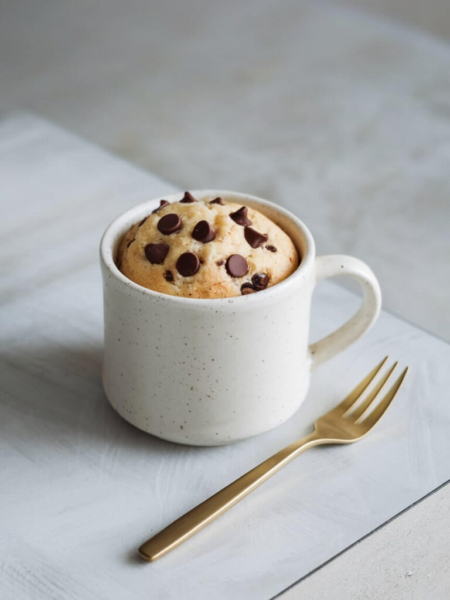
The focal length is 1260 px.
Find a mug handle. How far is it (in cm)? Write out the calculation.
Position in the image: (358, 317)
Opposite edges: (331, 357), (355, 259)
Span in the image = sqrt((355 - 331)**2 + (357 - 259)**2) = 101 px
True span ~ 4.3 cm
Distance from the camera = focal length * true span / span in the image = 1260 * 4.3 / 101 = 53.6 cm
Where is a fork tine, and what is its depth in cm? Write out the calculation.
Position in the image: (384, 403)
Opposite edges: (367, 426), (407, 367)
Span in the image = sqrt((407 - 367)**2 + (426 - 367)**2) = 71 px
True span ~ 3.1 cm
Distance from the camera = focal length * true span / span in the image = 1260 * 3.1 / 71 = 55.0 cm
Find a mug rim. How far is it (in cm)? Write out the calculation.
Position in the image: (198, 302)
Opposite edges: (101, 243), (314, 254)
Span in the image = sqrt((314 - 101)**2 + (254 - 243)**2) = 213 px
True span ~ 8.6 cm
Distance from the camera = focal length * true span / span in the image = 1260 * 8.6 / 213 = 50.9 cm
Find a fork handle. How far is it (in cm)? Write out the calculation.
Position in the image: (221, 501)
Opposite edges: (142, 556), (317, 436)
Span in the image = sqrt((317 - 142)**2 + (556 - 436)**2) = 212 px
True span ~ 8.2 cm
Distance from the camera = focal length * true span / span in the image = 1260 * 8.2 / 212 = 48.7 cm
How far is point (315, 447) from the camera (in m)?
0.52
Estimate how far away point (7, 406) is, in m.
0.54
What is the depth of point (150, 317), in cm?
48.5
